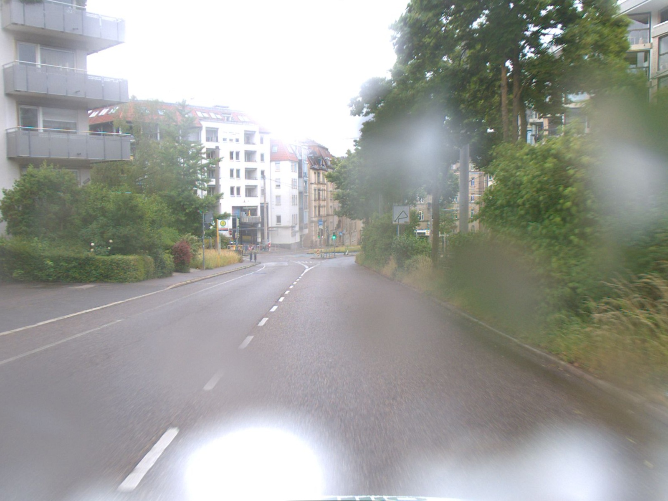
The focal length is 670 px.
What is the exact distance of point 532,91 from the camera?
595 inches

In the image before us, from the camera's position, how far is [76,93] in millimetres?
32373

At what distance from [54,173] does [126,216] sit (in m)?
3.59

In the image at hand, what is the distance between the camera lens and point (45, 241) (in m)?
28.6

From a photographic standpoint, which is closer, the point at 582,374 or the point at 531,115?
the point at 582,374

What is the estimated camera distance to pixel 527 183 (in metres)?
9.85

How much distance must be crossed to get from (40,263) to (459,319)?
20016 mm

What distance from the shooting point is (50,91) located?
31.5 m

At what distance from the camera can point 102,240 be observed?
28.8 m

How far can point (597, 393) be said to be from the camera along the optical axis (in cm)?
708

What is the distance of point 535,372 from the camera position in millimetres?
8200

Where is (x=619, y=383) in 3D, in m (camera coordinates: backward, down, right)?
(-7.05, 1.33, 2.99)

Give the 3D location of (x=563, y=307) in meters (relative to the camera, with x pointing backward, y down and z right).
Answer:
(-9.55, 0.78, 3.26)

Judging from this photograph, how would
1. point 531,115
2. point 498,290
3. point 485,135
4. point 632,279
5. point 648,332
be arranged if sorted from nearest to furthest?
point 648,332 → point 632,279 → point 498,290 → point 531,115 → point 485,135

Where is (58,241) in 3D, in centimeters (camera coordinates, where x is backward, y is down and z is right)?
(-2869, -36, -1170)

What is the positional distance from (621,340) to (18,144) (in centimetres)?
2969

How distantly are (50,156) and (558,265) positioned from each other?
92.0 ft

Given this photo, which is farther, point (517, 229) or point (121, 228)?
point (121, 228)

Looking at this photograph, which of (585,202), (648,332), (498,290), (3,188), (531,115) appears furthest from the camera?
(3,188)

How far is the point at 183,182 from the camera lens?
5887cm

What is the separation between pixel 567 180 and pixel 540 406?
413 centimetres

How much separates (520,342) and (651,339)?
3.24m

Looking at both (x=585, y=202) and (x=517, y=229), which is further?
(x=517, y=229)
